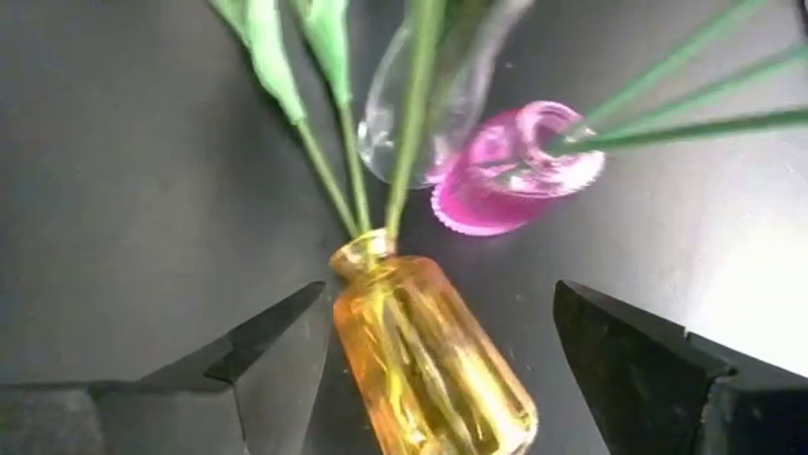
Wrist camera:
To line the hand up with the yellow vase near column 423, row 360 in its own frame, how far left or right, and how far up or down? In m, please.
0.006 meters to the left, 0.045 meters down

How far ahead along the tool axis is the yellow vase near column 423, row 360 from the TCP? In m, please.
0.031 meters

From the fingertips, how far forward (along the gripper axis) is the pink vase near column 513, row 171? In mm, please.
75 millimeters

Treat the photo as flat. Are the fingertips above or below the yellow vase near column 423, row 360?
above

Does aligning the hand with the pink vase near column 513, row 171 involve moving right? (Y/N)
Y

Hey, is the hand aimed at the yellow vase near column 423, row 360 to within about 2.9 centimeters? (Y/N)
N

